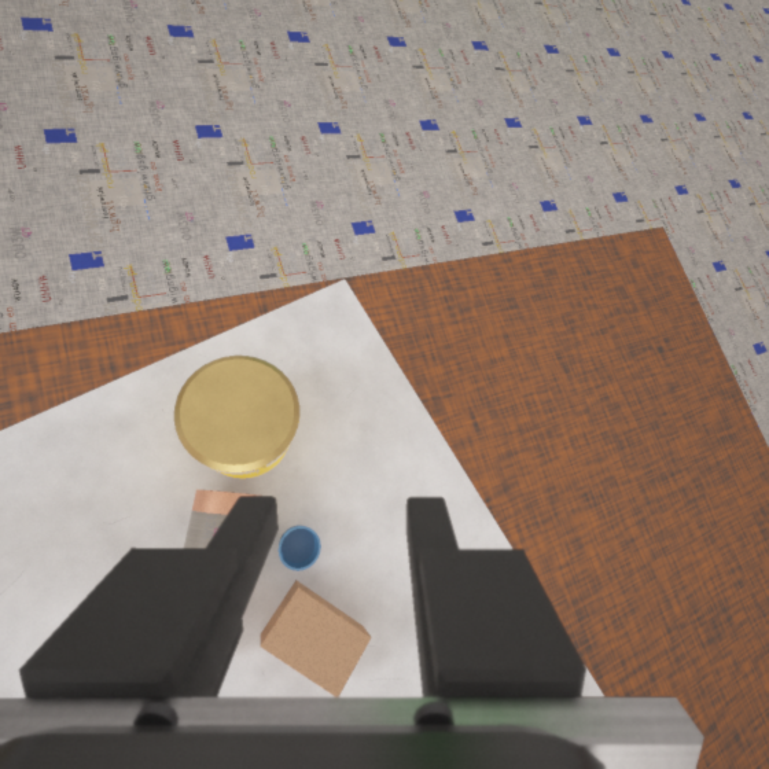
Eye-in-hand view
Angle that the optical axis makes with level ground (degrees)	68°
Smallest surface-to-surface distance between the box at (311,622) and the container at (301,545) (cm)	1 centimeter
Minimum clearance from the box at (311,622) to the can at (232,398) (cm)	9 centimeters
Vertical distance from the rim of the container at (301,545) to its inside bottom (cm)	2 centimeters
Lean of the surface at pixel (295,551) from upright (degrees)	90°
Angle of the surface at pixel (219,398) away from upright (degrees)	90°
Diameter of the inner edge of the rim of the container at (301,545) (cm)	3 centimeters
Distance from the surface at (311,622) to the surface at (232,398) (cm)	18 centimeters
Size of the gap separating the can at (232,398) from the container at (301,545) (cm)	5 centimeters
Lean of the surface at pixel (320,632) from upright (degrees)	90°
